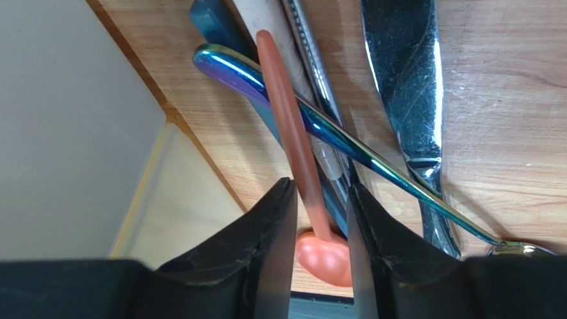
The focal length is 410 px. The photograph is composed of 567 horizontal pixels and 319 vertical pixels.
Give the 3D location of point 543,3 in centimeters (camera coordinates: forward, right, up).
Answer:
(7.6, 5.3, 3.2)

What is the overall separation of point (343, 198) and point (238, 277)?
3.69 inches

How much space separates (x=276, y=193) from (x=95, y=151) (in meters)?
0.05

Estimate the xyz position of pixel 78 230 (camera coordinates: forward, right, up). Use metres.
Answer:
(0.099, -0.047, -0.016)

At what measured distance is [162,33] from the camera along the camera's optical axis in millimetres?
106

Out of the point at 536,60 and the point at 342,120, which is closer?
the point at 536,60

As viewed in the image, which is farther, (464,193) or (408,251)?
(464,193)

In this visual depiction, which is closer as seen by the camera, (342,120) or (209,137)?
(342,120)

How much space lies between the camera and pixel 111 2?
101mm

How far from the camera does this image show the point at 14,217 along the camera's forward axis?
8.4 cm

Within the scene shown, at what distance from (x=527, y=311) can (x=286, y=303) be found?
10.1 cm

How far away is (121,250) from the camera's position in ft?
0.37

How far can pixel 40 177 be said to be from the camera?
0.09 metres

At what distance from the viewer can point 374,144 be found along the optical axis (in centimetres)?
13.2

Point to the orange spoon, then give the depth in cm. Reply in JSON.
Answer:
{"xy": [288, 121], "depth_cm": 10.7}

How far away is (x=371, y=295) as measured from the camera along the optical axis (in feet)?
0.26

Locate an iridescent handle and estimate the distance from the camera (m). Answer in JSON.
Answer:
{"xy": [341, 140], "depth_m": 0.116}

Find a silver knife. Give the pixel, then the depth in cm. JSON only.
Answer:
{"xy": [403, 25], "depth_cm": 8.5}

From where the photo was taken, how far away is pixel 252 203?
7.60 inches
